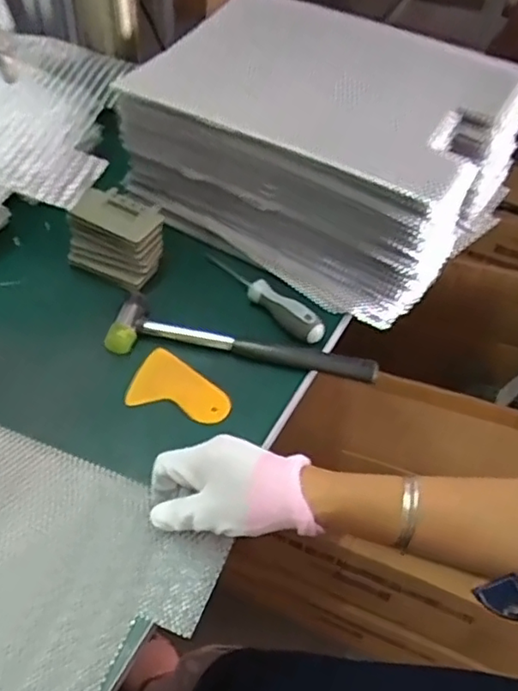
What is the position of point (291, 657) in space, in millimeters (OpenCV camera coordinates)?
(34, 323, 609)

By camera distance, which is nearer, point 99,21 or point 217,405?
point 217,405

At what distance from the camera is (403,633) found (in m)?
0.953

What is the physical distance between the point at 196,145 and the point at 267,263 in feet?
0.419

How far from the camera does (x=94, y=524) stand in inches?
17.92

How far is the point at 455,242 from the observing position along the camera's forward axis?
0.649m

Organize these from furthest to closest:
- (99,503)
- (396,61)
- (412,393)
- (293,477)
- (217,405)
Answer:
(396,61)
(412,393)
(217,405)
(99,503)
(293,477)

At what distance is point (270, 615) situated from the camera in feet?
3.437

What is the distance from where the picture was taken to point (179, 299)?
0.617 meters

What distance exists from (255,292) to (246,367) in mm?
82

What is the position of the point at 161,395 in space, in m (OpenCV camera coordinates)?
(-0.086, 0.045, 0.539)

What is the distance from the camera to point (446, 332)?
32.90 inches

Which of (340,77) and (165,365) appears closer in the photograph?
(165,365)

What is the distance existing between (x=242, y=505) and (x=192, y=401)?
15.3 centimetres

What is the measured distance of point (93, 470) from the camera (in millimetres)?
473

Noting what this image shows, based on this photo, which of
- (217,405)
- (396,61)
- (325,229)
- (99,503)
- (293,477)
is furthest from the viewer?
(396,61)

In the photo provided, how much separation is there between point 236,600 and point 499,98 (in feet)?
2.742

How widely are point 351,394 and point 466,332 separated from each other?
0.794 feet

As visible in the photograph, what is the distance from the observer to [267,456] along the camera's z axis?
17.29 inches

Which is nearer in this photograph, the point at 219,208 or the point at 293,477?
the point at 293,477

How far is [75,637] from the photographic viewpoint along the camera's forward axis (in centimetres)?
40.8

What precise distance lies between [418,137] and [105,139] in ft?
1.233

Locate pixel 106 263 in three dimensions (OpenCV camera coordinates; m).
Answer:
(-0.152, -0.079, 0.623)
